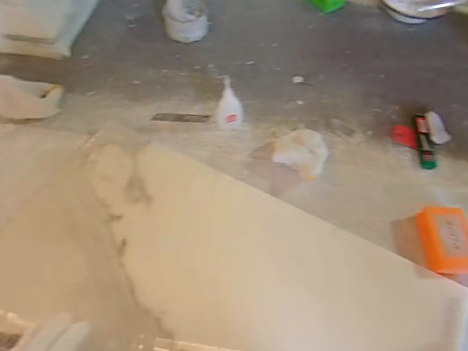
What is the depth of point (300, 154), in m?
0.523
